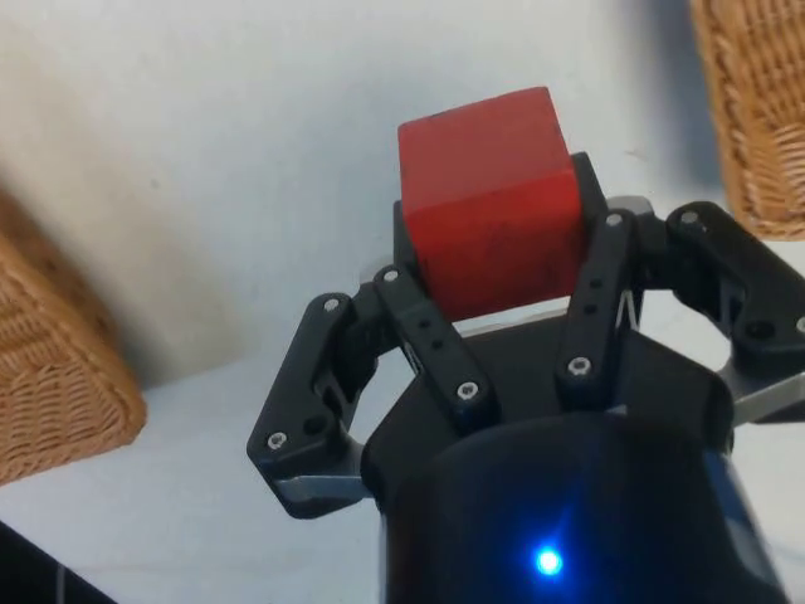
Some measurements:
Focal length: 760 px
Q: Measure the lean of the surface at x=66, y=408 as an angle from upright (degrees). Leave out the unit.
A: 22
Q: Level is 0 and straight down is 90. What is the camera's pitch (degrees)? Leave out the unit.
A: 49
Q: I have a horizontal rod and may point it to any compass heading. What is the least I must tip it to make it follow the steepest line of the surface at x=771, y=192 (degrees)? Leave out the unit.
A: 49
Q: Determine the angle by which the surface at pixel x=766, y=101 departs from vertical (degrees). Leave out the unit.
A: 88
